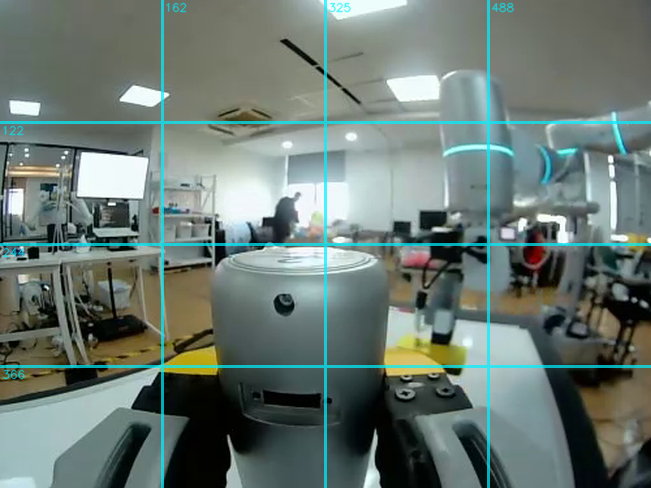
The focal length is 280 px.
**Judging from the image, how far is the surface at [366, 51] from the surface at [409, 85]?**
about 0.81 meters

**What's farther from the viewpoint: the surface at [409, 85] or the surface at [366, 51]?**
the surface at [409, 85]

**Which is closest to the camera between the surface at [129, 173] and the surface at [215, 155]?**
the surface at [129, 173]

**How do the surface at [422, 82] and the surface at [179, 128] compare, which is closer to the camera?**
the surface at [422, 82]

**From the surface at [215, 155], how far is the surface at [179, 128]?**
about 0.98 meters

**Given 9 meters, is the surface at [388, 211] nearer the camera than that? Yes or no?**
yes

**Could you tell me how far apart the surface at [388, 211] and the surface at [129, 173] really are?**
about 4.38 meters

